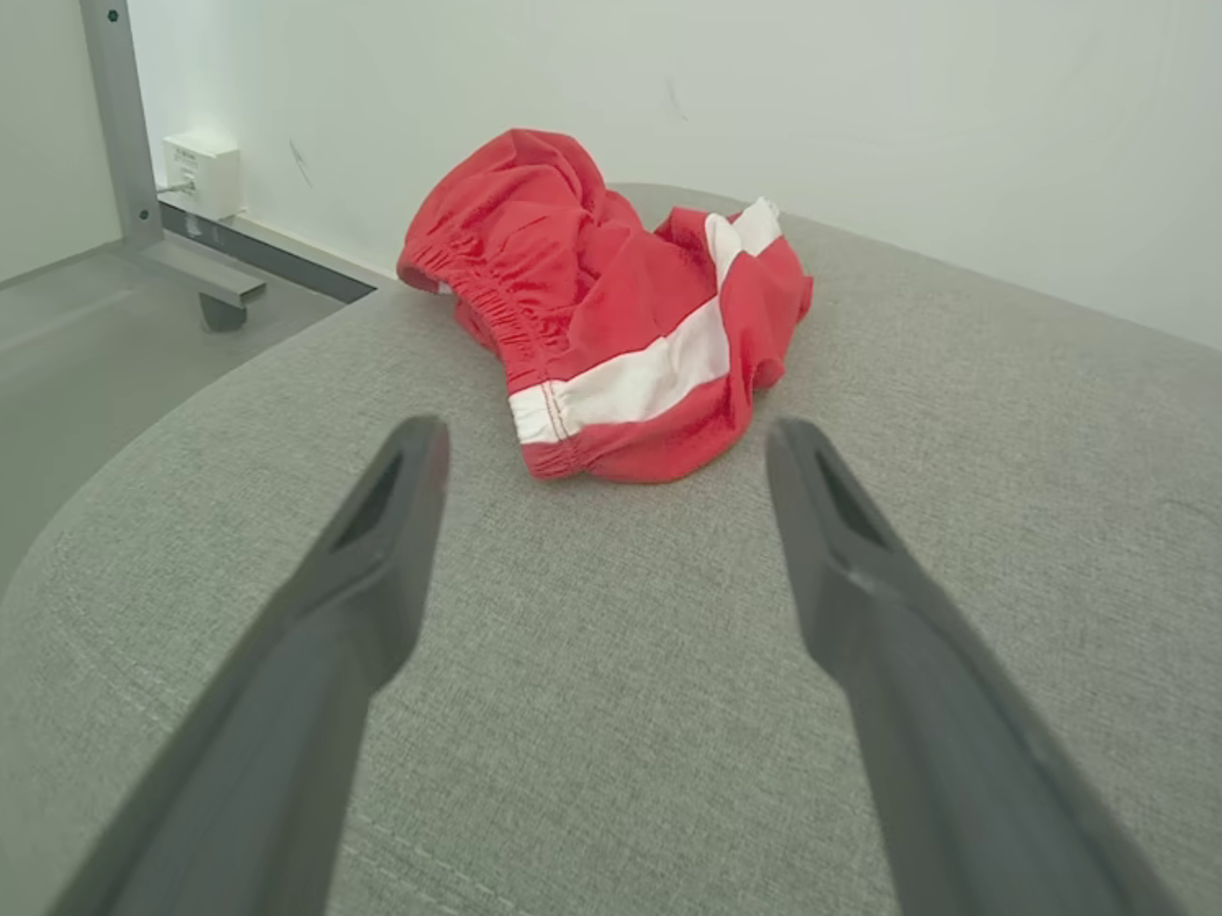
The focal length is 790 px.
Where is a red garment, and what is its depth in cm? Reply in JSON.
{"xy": [632, 321], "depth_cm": 30.8}
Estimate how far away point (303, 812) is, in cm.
6.4
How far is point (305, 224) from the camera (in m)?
1.005
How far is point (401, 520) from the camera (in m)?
0.085
